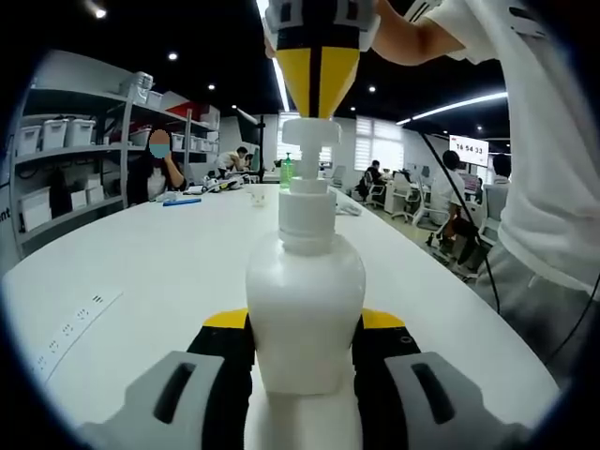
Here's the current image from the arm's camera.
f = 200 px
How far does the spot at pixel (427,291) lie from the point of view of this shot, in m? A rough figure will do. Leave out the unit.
0.3
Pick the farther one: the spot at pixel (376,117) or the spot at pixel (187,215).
spot at pixel (376,117)
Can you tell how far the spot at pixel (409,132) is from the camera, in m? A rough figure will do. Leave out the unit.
5.5
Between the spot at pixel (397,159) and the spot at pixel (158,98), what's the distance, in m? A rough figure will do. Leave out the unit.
6.4
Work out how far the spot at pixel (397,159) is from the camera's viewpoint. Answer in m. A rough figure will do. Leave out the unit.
5.7
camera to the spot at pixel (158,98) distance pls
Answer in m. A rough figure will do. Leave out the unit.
1.7
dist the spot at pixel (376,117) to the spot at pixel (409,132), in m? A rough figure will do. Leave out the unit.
1.3
